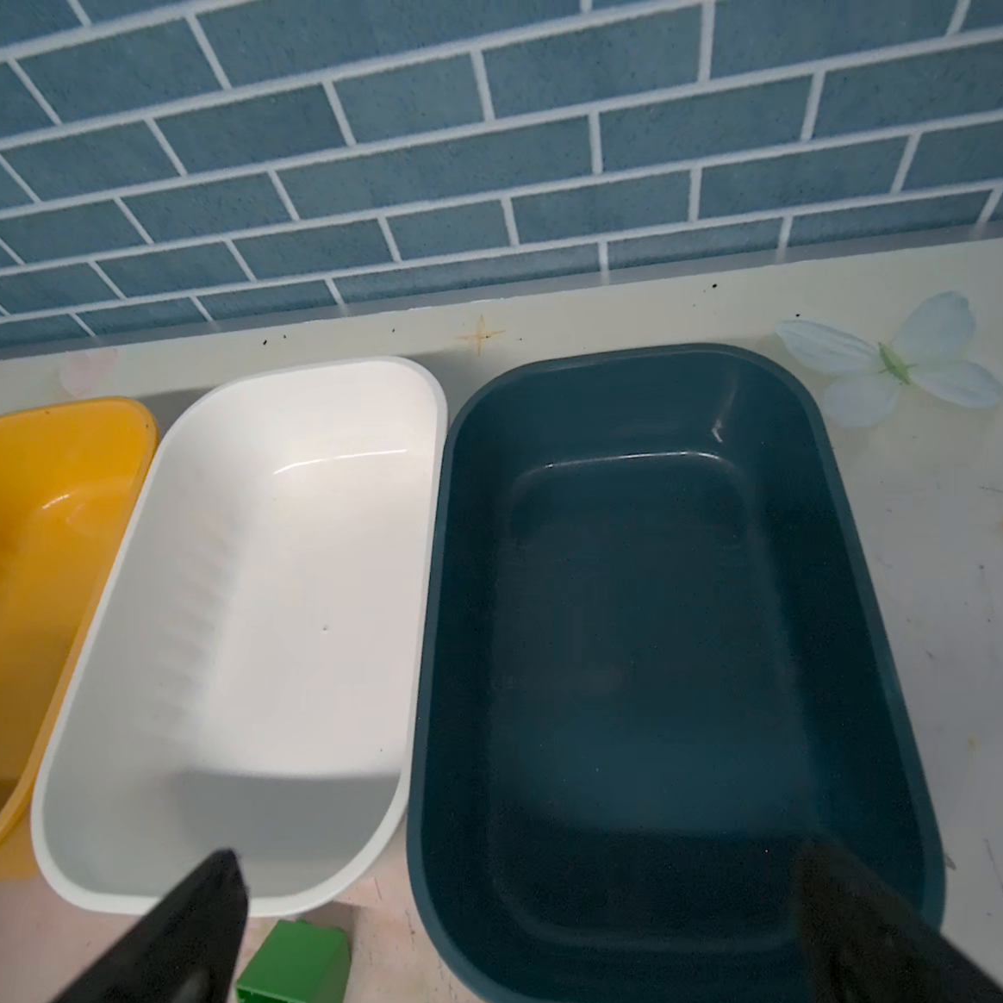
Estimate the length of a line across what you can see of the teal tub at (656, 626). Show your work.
Physical size: about 16.5 cm
Edge pixels: (420, 689), (900, 689)
Size in the image = 900 - 420 = 480 px
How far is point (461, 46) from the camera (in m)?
0.326
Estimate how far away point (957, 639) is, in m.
0.258
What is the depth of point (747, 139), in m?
0.354
